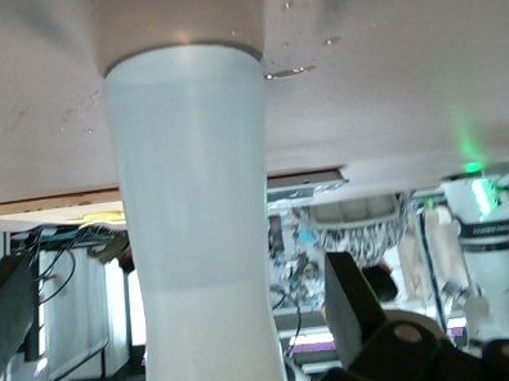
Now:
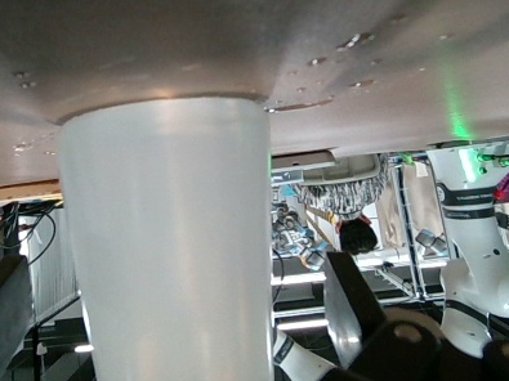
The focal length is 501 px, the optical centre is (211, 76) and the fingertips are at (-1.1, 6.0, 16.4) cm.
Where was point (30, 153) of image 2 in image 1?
[74, 130]
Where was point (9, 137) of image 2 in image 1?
[67, 94]
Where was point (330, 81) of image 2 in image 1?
[306, 35]
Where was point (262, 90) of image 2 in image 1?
[255, 43]
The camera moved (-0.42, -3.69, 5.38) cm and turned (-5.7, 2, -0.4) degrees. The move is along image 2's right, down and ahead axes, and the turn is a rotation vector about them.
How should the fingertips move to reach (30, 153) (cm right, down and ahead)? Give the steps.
In image 1: (74, 130)
Lens distortion: small
Corrected for the turn = (74, 130) rotated by (5.7, -2, 0.4) degrees = (56, 79)
Parallax in y = 79 - 153 = -74 px
Pixels from centre = 79 - 76 = 3 px
Depth = (focal length × move down - pixels from centre × move ahead) / parallax = (501 × (-3.69) - 3 × 5.38) / (-74) = (-1848.69 - 16.14) / (-74) = -1864.83 / (-74) = 25.2 cm
Right of the camera = (x - centre x) × depth / focal length = (30 - 211) × 25.2 / 501 = -9.1 cm
Down from the camera = (y - centre y) × depth / focal length = (153 - 76) × 25.2 / 501 = 3.9 cm
Offset = (right, down, depth) - fingertips = (-9.1, 3.9, 25.2) - (-1.1, 6.0, 16.4) = (-8.0, -2.1, 8.8) cm
Would closing now pinch that exact spot? no
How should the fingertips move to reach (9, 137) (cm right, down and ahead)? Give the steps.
In image 1: (67, 94)
Lens distortion: small
Corrected for the turn = (67, 94) rotated by (5.7, -2, 0.4) degrees = (48, 43)
Parallax in y = 43 - 137 = -94 px
Pixels from centre = 43 - 76 = -33 px
Depth = (focal length × move down - pixels from centre × move ahead) / parallax = (501 × (-3.69) - (-33) × 5.38) / (-94) = (-1848.69 - (-177.54)) / (-94) = -1671.15 / (-94) = 17.8 cm
Right of the camera = (x - centre x) × depth / focal length = (9 - 211) × 17.8 / 501 = -7.2 cm
Down from the camera = (y - centre y) × depth / focal length = (137 - 76) × 17.8 / 501 = 2.2 cm
Offset = (right, down, depth) - fingertips = (-7.2, 2.2, 17.8) - (-1.1, 6.0, 16.4) = (-6.1, -3.8, 1.4) cm
Would closing now pinch that exact spot? no
